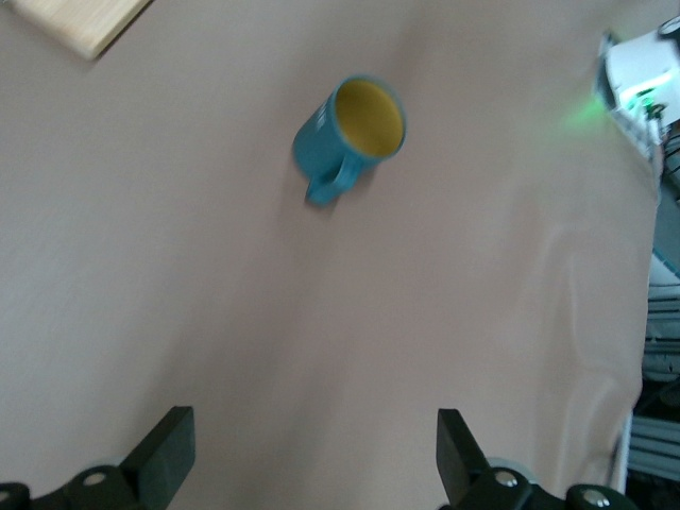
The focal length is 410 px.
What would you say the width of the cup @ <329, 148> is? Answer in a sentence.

Side to side, the width of the cup @ <329, 148> is about 7.2 cm.

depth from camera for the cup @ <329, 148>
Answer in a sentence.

Judging by eye, the cup @ <329, 148> is 37.5 cm from the camera.

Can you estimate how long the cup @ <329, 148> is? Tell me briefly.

End to end, the cup @ <329, 148> spans about 11.8 cm.

